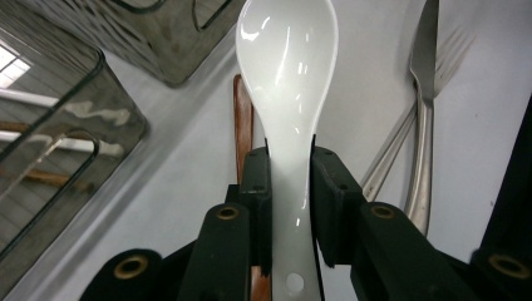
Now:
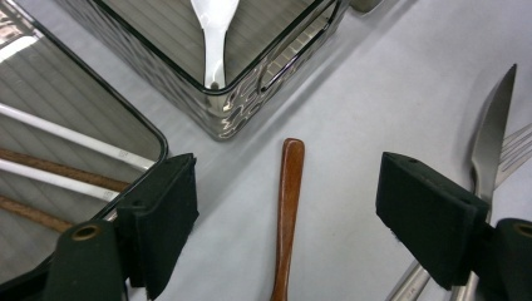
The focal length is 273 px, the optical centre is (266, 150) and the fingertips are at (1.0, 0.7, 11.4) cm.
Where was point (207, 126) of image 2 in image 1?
[161, 72]
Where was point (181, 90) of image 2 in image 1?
[123, 30]
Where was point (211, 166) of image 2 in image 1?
[168, 110]
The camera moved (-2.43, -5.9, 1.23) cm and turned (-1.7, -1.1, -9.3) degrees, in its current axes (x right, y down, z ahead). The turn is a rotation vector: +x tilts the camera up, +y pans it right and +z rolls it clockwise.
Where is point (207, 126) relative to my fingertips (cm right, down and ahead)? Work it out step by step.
Same point in image 1: (161, 72)
Lens distortion: small
Without the rotation = (161, 72) rotated by (1.7, 1.1, 9.3) degrees = (181, 48)
Parallax in y = 48 - 126 = -78 px
Pixels from centre = 48 - 150 = -102 px
Depth = (focal length · move down - pixels from centre · move ahead) / parallax = (273 · (-5.9) - (-102) · 1.23) / (-78) = (-1610.7 - (-125.46)) / (-78) = -1485.24 / (-78) = 19.0 cm
Right of the camera = (x - centre x) · depth / focal length = (207 - 266) · 19.0 / 273 = -4.1 cm
Down from the camera = (y - centre y) · depth / focal length = (126 - 150) · 19.0 / 273 = -1.7 cm
From the fingertips = (right, down, depth) - fingertips = (-4.1, -1.7, 19.0) - (1.0, 0.7, 11.4) = (-5.1, -2.4, 7.6) cm
Is that point where the fingertips would close? no
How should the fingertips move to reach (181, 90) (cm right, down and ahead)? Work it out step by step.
Same point in image 1: (123, 30)
Lens distortion: small
Without the rotation = (123, 30) rotated by (1.7, 1.1, 9.3) degrees = (149, 0)
Parallax in y = 0 - 90 = -90 px
Pixels from centre = 0 - 150 = -150 px
Depth = (focal length · move down - pixels from centre · move ahead) / parallax = (273 · (-5.9) - (-150) · 1.23) / (-90) = (-1610.7 - (-184.5)) / (-90) = -1426.2 / (-90) = 15.8 cm
Right of the camera = (x - centre x) · depth / focal length = (181 - 266) · 15.8 / 273 = -4.9 cm
Down from the camera = (y - centre y) · depth / focal length = (90 - 150) · 15.8 / 273 = -3.5 cm
From the fingertips = (right, down, depth) - fingertips = (-4.9, -3.5, 15.8) - (1.0, 0.7, 11.4) = (-5.9, -4.2, 4.4) cm
Is that point where the fingertips would close? no
